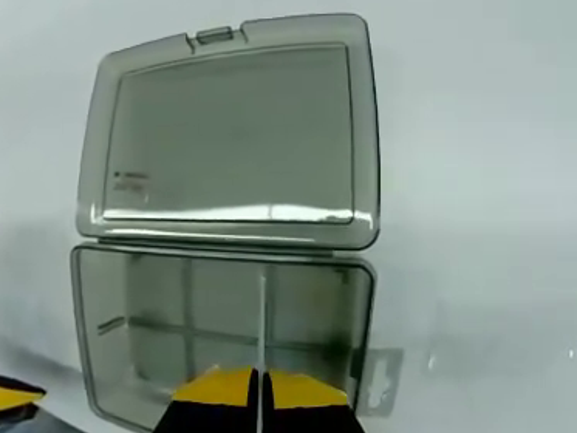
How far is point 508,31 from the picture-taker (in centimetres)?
15.2

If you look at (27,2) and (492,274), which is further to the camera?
(27,2)

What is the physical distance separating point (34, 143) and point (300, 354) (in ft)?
0.916

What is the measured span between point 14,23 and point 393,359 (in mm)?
511

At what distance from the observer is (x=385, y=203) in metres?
0.172

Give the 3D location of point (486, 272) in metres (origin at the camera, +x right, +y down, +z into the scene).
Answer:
(0.113, 0.031, 0.160)

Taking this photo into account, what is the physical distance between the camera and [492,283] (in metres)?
0.159

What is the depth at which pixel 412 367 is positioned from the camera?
0.552 feet

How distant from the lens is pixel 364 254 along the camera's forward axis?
0.174 m

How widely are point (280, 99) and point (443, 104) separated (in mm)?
92

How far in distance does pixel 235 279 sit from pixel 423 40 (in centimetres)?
18.2

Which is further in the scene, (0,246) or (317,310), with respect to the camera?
(0,246)

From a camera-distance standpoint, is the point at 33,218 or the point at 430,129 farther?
the point at 33,218

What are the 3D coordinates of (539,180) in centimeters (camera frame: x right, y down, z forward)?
(15.0, -2.2, 15.3)

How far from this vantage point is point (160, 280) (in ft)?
0.644

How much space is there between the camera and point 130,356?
203mm

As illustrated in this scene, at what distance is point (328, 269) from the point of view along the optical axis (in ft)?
0.579

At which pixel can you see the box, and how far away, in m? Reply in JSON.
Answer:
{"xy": [81, 325], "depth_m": 0.159}

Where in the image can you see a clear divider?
(260, 325)
